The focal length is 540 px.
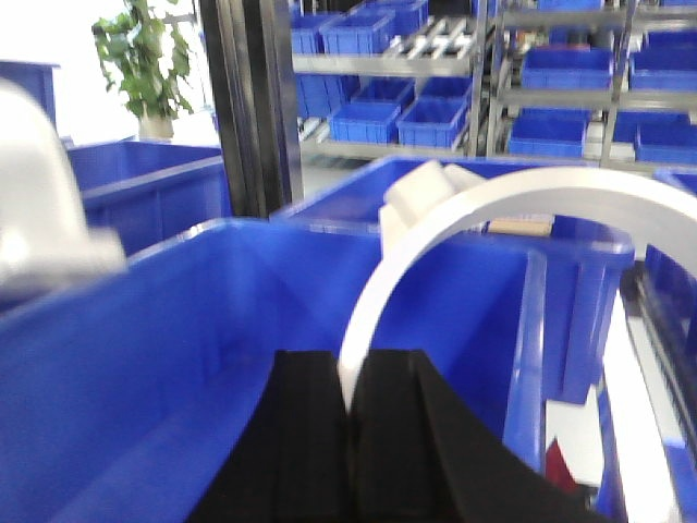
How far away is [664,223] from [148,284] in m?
0.394

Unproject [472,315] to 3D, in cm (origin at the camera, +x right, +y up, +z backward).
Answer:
(11.3, -6.4, -48.5)

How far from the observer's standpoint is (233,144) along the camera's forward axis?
33.31 inches

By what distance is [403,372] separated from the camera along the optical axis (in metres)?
0.113

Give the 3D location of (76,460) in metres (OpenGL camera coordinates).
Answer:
(-0.196, -0.156, -0.390)

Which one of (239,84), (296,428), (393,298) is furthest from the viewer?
(239,84)

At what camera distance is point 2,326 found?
1.087 feet

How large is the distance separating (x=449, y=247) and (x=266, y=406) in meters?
0.395

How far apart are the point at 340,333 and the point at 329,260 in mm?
78

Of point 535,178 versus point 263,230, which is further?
point 263,230

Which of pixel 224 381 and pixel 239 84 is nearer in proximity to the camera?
pixel 224 381

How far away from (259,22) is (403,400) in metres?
0.793

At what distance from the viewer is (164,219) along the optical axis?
30.92 inches

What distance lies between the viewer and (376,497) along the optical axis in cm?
7.9

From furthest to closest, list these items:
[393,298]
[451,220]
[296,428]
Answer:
[393,298] → [451,220] → [296,428]

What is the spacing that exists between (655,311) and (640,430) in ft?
1.168

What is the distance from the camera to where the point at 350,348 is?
121 millimetres

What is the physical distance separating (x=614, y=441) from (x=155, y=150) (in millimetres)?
949

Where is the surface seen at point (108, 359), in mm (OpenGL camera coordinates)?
(-182, -87, -411)

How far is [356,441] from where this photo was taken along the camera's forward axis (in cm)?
9.3

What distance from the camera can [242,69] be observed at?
81.2cm

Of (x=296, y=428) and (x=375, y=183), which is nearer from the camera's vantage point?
(x=296, y=428)

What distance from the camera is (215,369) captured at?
547 mm
